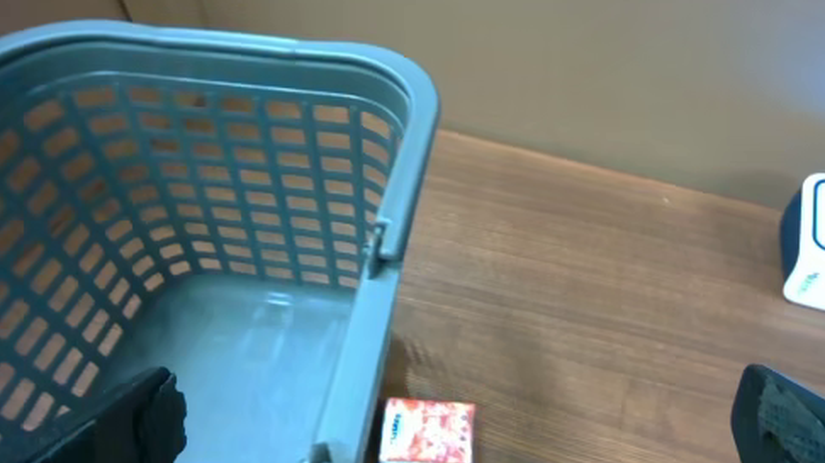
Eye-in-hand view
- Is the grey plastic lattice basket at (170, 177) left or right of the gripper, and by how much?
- left: 9.3 in
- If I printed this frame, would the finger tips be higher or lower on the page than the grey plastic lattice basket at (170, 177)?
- lower
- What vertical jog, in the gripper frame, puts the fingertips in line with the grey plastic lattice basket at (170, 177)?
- down: 4.2 in
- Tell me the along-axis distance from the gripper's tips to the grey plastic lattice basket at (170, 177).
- approximately 13.3 in
